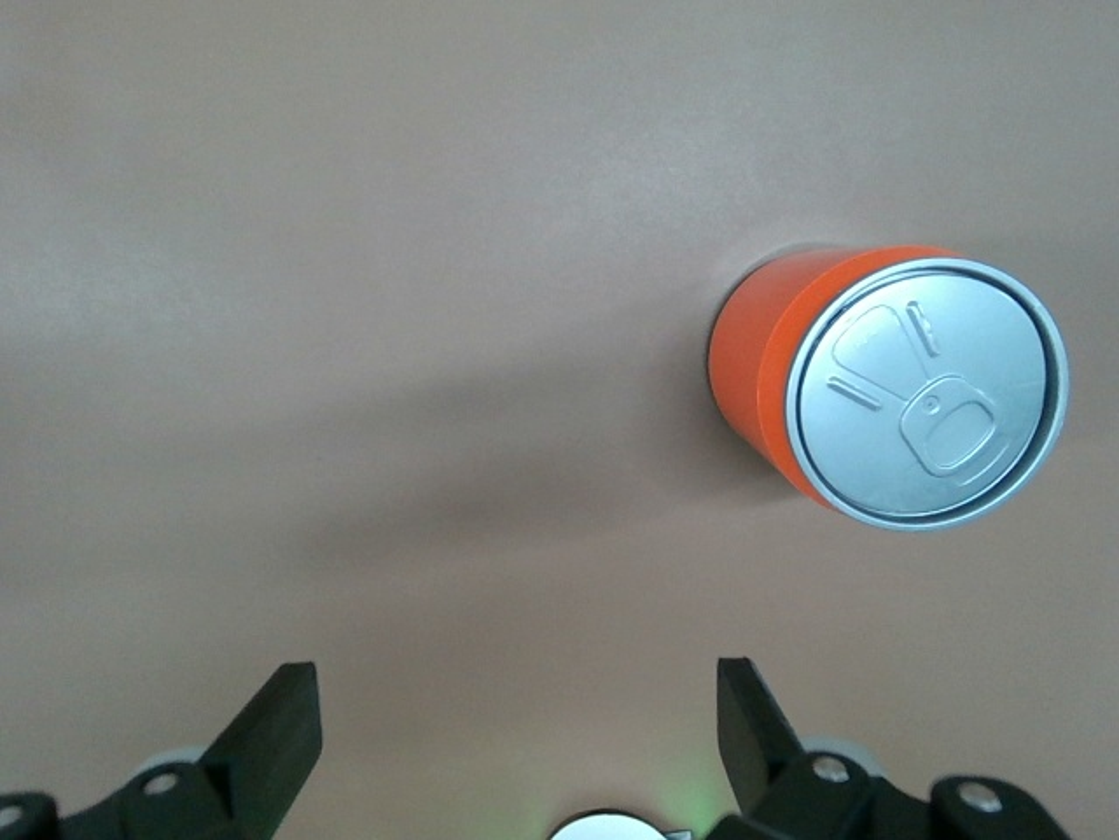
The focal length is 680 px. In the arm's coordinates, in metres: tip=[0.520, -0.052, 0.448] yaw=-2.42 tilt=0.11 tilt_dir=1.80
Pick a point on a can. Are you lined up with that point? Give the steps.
Can: at (896, 377)
Where the gripper would land: (573, 381)
Error right in the picture ≈ 0.196 m
Error up in the picture ≈ 0.033 m
Picture right, in the arm's axes = (cos(yaw), sin(yaw)) = (cos(-2.42), sin(-2.42)) = (-0.751, -0.661)
Picture up, in the arm's axes = (-sin(yaw), cos(yaw)) = (0.661, -0.751)
Move = error right × picture right + error up × picture up = 0.196 × (-0.751, -0.661) + 0.033 × (0.661, -0.751) = (-0.125, -0.154) m
Goal = tip + move = (0.520, -0.052) + (-0.125, -0.154) = (0.395, -0.206) m
Distance to move = √((-0.125)² + (-0.154)²) = 0.198 m
Lined up (within 0.02 m)? 0.198 ≥ 0.02, so no
